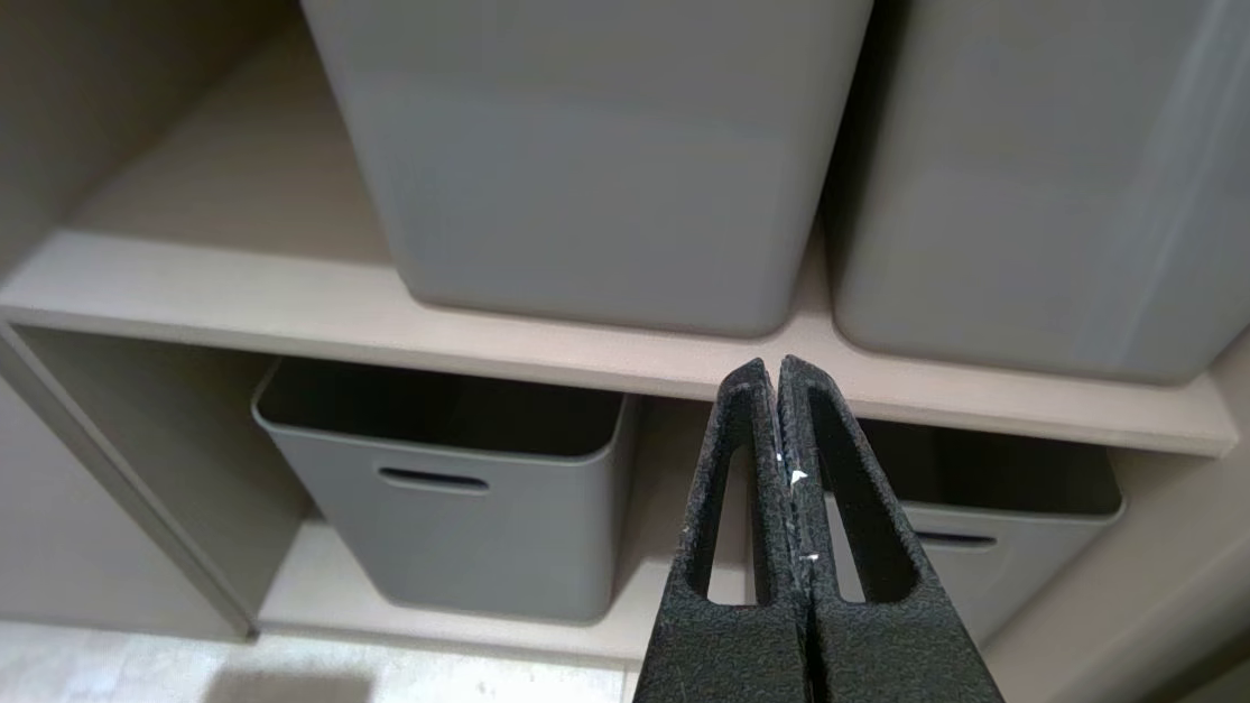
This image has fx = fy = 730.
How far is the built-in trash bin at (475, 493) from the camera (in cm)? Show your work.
Real size ≈ 24.1 cm
Opposite edges: (298, 474), (622, 510)
Size in the image = √((622 − 298)² + (510 − 474)²) = 326 px
Depth = focal length × real size / size in the image = 730 × 24.1 / 326 = 54.0 cm
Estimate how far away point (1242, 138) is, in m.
0.313
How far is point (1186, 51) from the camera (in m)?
0.284
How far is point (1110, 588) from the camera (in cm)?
54.5
